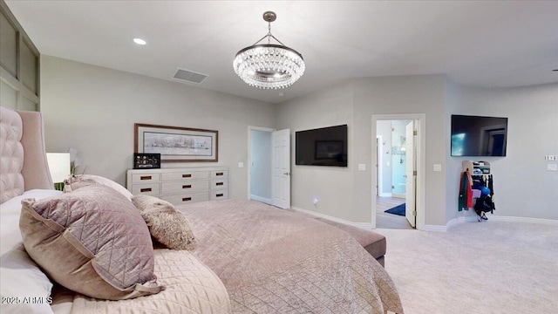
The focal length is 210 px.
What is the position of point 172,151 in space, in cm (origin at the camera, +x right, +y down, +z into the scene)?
(-202, -11, 403)

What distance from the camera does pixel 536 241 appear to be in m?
3.22

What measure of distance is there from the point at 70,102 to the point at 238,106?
281 centimetres

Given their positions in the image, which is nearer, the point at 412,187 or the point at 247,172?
the point at 412,187

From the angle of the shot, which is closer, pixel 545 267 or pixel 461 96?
pixel 545 267

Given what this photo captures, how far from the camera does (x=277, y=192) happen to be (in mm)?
5539

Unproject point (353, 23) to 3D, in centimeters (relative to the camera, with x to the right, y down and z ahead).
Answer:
(81, -144, 231)

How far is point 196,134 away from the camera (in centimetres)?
431

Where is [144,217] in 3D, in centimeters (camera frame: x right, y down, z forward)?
(-74, 33, 117)

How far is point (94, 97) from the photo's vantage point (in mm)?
3352

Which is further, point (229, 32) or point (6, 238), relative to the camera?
point (229, 32)

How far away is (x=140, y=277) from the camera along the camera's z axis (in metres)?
0.78

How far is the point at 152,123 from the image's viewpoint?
3.85m

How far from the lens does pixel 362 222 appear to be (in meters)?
3.85

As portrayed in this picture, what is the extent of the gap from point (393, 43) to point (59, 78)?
468cm

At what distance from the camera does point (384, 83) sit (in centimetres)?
379

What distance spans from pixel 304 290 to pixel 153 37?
3104 millimetres

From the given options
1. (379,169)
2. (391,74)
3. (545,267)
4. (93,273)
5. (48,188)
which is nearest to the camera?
(93,273)

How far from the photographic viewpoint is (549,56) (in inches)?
118

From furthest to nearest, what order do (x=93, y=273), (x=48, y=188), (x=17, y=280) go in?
(x=48, y=188) > (x=93, y=273) > (x=17, y=280)

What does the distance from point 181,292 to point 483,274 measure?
3.09m

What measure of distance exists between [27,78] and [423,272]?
520cm

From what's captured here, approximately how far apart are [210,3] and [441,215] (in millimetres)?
4521
